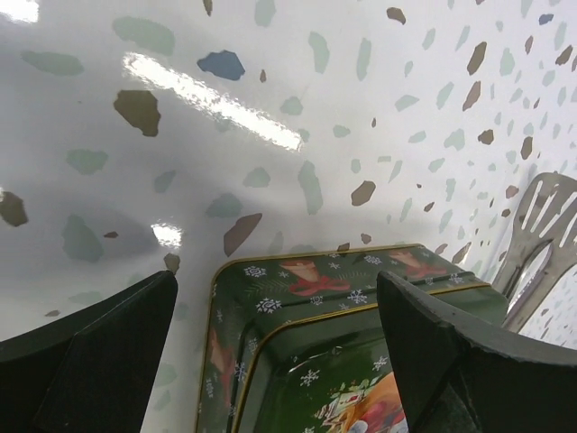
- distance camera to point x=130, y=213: 14.9 cm
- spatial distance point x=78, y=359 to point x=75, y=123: 8.8 cm
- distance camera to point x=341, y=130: 18.8 cm
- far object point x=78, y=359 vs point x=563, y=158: Point x=563, y=158
